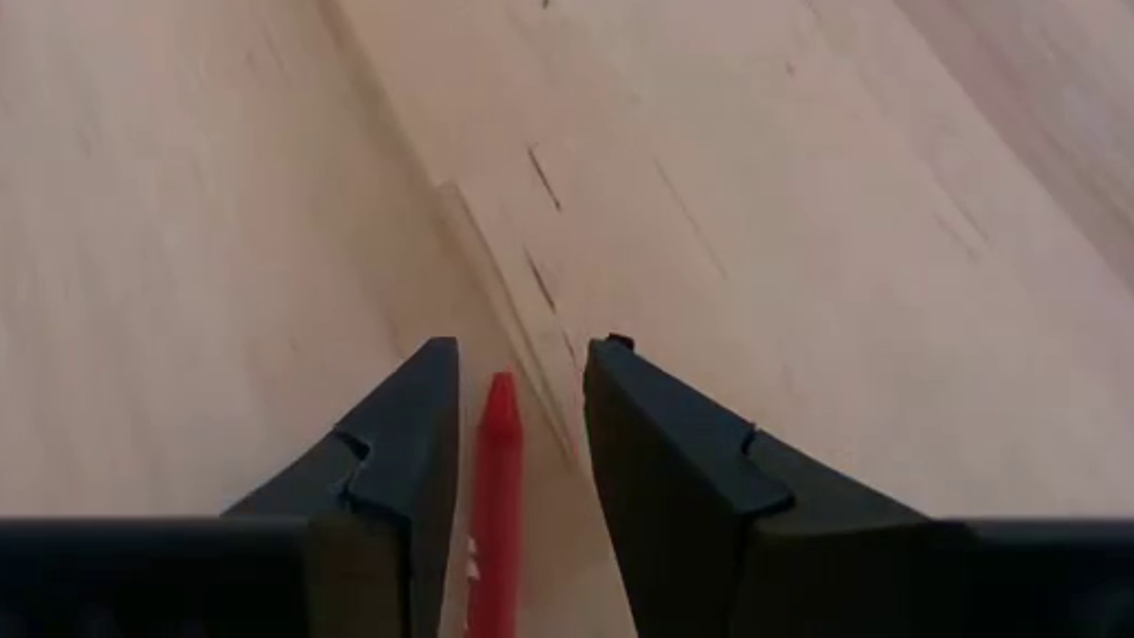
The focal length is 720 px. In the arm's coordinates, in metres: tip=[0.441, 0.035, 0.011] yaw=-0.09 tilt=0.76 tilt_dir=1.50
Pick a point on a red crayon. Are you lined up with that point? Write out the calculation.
Red crayon: at (490, 484)
Where the gripper would land, going straight down: (522, 391)
Offset right in the picture ≈ -0.006 m
Offset up in the picture ≈ -0.016 m
Picture right, in the arm's axes = (cos(yaw), sin(yaw)) = (cos(-0.09), sin(-0.09)) = (0.996, -0.090)
Picture up, in the arm's axes = (-sin(yaw), cos(yaw)) = (0.090, 0.996)
Move = offset right × picture right + offset up × picture up = -0.006 × (0.996, -0.090) + (-0.016) × (0.090, 0.996) = (-0.007, -0.015) m
Target = tip + move = (0.441, 0.035) + (-0.007, -0.015) = (0.434, 0.020) m
Length of the move = √((-0.007)² + (-0.015)²) = 0.017 m
Lined up (within 0.02 m)? 0.017 < 0.02, so yes
